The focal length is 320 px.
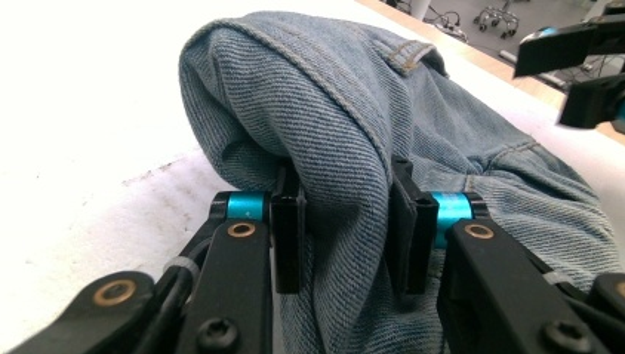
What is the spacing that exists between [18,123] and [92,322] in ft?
0.604

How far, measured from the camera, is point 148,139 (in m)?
0.184

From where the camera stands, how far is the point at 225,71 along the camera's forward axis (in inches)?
3.28

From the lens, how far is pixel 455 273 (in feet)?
0.226

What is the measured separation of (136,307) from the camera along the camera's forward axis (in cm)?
5.2

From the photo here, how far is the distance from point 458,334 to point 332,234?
0.037 meters

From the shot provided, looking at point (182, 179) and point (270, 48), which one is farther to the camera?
point (182, 179)

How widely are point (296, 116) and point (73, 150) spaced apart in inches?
5.96

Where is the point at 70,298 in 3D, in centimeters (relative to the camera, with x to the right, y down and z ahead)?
(-9.1, 4.6, 12.0)

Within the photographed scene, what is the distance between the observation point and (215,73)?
0.286 ft

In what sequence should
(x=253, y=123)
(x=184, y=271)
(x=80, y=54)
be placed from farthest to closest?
1. (x=80, y=54)
2. (x=253, y=123)
3. (x=184, y=271)

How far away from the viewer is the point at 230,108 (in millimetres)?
93

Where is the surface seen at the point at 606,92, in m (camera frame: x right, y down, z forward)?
(0.149, -0.043, 0.162)

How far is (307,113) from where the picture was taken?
0.257 ft

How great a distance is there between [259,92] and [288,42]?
1.7 cm

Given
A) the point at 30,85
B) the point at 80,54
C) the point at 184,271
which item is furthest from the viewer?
the point at 80,54

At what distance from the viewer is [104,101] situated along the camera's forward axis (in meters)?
0.200

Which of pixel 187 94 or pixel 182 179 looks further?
pixel 182 179

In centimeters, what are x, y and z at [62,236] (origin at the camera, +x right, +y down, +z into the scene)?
(-10.6, 2.5, 13.5)

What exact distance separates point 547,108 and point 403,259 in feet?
1.126

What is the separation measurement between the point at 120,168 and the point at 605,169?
0.362 metres

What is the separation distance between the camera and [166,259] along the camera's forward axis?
0.451 feet

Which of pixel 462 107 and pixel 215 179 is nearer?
pixel 215 179
